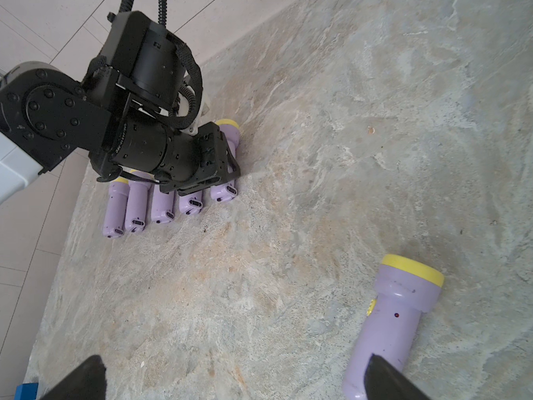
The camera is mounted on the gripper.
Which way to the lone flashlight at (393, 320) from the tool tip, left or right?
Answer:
Right.
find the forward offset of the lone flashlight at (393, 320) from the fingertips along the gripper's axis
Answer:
9.7 centimeters.
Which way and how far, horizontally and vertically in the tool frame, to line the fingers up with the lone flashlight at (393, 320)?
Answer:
Right 13.2 centimeters, down 8.1 centimeters.
